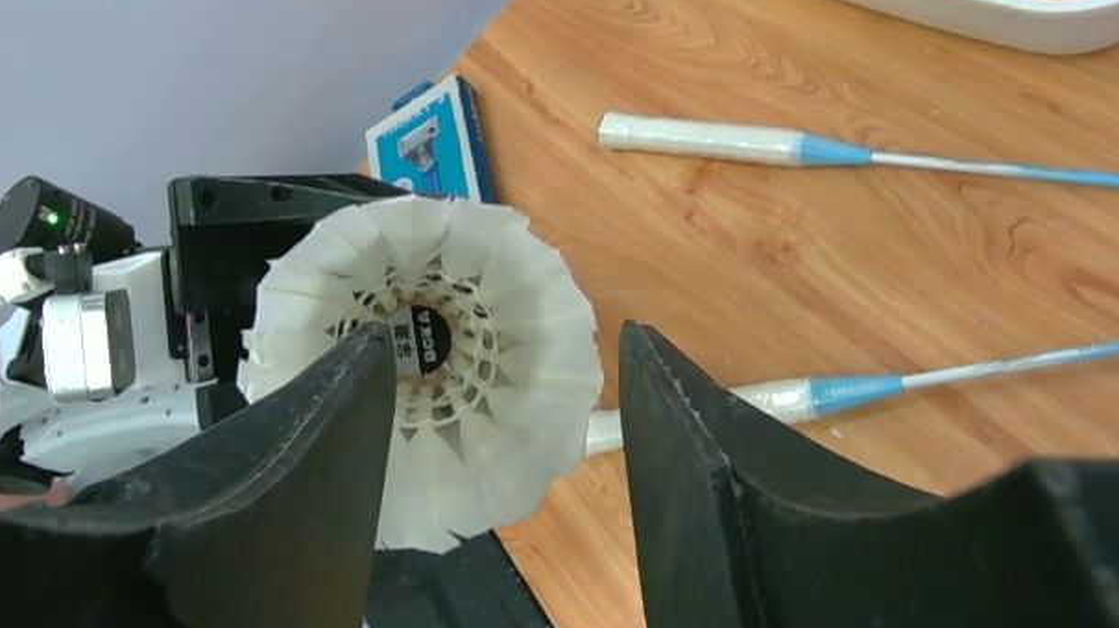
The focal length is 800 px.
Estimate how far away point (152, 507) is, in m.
0.07
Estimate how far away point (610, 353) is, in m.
0.57
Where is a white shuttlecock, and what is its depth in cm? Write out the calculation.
Position in the image: (420, 263)
Opposite edges: (315, 225), (545, 490)
Span in pixels = sqrt((545 - 315)^2 + (490 - 225)^2) = 351 px
Real span: about 7.0 cm
Depth = focal length * real span / span in pixels = 800 * 7.0 / 351 = 16.0 cm
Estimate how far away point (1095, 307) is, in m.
0.41
